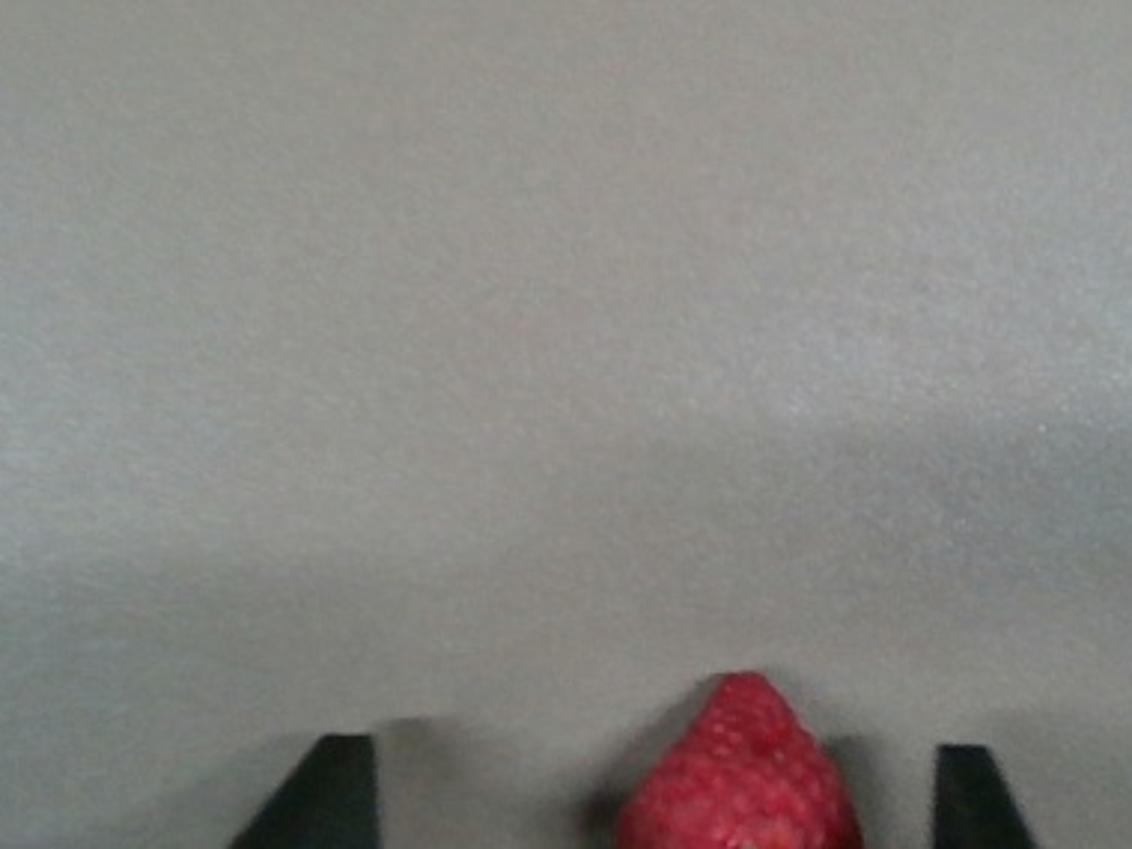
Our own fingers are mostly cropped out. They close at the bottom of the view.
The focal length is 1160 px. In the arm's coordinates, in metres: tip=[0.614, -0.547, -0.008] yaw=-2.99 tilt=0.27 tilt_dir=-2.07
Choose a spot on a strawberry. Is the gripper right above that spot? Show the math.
Strawberry: pixel (740, 838)
Going straight down, the gripper lands at: (654, 824)
Error right in the image ≈ 0.008 m
Error up in the image ≈ 0.005 m
Image right, in the arm's axes = (cos(yaw), sin(yaw)) = (cos(-2.99), sin(-2.99)) = (-0.989, -0.151)
Image up, in the arm's axes = (-sin(yaw), cos(yaw)) = (0.151, -0.989)
Move = error right × image right + error up × image up = 0.008 × (-0.989, -0.151) + 0.005 × (0.151, -0.989) = (-0.007, -0.006) m
Goal = tip + move = (0.614, -0.547) + (-0.007, -0.006) = (0.607, -0.553) m
Length of the move = √((-0.007)² + (-0.006)²) = 0.009 m
Lined up (within 0.02 m)? 0.009 < 0.02, so yes
